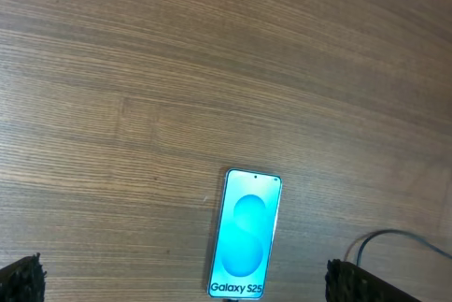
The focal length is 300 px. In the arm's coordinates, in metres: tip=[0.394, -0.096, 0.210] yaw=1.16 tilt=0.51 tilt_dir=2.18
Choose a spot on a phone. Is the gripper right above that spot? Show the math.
Phone: pixel (251, 187)
Spot straight below the gripper: (127, 195)
Offset right in the picture ≈ 0.137 m
Offset up in the picture ≈ 0.007 m
Picture right, in the arm's axes = (cos(yaw), sin(yaw)) = (cos(1.16), sin(1.16)) = (0.399, 0.917)
Picture up, in the arm's axes = (-sin(yaw), cos(yaw)) = (-0.917, 0.399)
Move = offset right · picture right + offset up · picture up = 0.137 · (0.399, 0.917) + 0.007 · (-0.917, 0.399) = (0.048, 0.128) m
Goal = tip + move = (0.394, -0.096) + (0.048, 0.128) = (0.442, 0.032) m
Distance to move = √(0.048² + 0.128²) = 0.137 m
Lined up (within 0.02 m)? 0.137 ≥ 0.02, so no
